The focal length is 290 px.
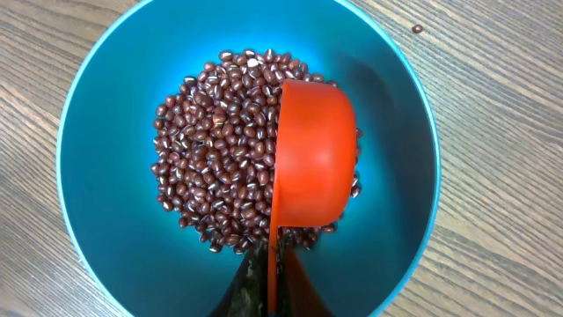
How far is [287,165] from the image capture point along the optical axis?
0.318ft

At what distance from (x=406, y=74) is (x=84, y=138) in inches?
5.82

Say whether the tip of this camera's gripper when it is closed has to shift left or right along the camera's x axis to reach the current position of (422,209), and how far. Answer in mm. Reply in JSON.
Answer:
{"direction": "right", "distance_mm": 58}

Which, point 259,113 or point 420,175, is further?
point 259,113

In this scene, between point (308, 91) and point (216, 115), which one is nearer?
point (308, 91)

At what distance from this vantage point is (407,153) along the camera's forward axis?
0.128 m

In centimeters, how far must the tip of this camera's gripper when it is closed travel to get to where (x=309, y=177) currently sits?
3.0

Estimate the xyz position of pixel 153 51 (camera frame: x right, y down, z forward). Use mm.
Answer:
(-64, -54, 144)

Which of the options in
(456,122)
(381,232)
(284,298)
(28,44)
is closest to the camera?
(284,298)

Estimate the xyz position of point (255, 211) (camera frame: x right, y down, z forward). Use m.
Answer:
(-0.014, 0.032, 0.170)

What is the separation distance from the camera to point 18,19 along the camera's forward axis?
239 mm

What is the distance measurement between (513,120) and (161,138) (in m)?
0.239

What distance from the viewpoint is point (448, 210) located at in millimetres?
209

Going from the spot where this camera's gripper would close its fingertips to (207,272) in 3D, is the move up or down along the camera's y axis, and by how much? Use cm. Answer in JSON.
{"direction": "down", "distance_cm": 3.4}

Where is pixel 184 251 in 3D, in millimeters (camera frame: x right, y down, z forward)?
(-58, 58, 174)

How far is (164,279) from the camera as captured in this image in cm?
15.4

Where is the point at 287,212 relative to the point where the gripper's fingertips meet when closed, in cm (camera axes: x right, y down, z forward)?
(0.3, -1.5, 0.8)

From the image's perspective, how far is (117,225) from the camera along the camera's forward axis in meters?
0.150

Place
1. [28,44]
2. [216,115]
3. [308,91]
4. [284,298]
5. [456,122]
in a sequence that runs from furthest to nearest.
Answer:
[28,44] > [456,122] > [216,115] > [308,91] > [284,298]

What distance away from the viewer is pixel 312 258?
0.172m

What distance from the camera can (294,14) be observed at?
130 mm

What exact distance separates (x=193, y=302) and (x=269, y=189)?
0.236ft

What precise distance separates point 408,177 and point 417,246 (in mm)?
31

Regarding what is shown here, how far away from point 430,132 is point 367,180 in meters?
0.061

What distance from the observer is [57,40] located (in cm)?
23.7

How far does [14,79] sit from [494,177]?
39.3 cm
